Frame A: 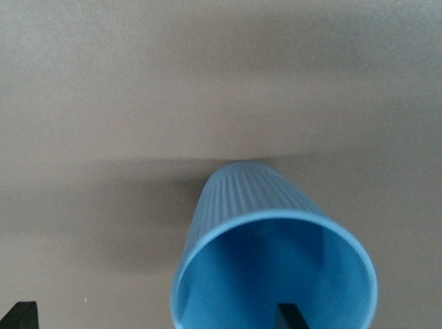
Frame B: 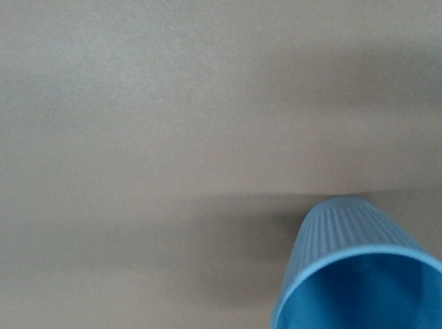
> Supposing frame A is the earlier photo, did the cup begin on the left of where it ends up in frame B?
yes
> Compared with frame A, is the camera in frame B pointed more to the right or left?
left
